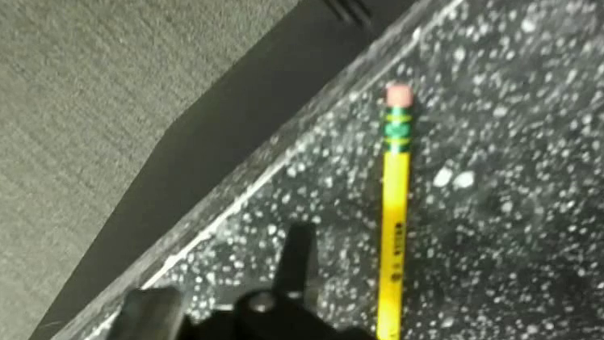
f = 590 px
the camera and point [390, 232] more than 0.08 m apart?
yes

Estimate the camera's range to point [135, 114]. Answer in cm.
104.2 cm.

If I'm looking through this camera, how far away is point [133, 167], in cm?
The camera is 107.0 cm from point [133, 167].

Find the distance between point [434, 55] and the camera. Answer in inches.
It's about 6.6 in away.

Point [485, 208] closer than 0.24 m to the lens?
yes

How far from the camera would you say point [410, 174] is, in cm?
Maybe 17.6 cm.

